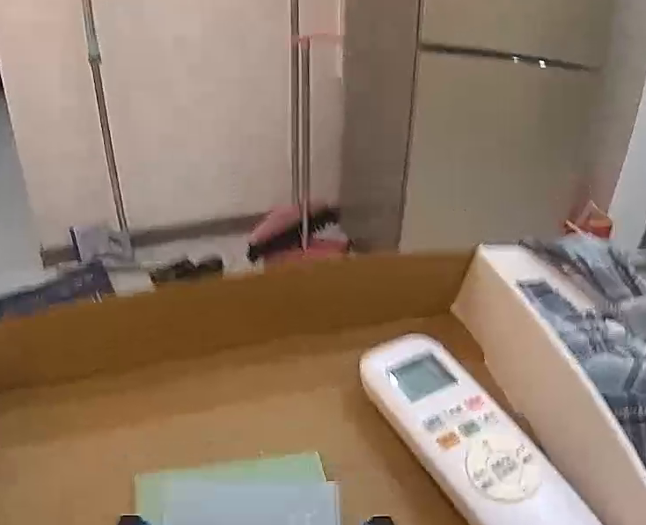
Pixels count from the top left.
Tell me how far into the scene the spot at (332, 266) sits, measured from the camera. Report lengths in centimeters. 22.9 cm
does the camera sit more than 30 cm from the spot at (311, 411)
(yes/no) no
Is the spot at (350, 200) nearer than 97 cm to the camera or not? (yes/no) no
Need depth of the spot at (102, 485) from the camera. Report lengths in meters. 0.176 m
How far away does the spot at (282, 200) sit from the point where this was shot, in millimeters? 1705 mm
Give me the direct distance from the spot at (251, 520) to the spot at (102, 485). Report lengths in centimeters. 8.3 cm
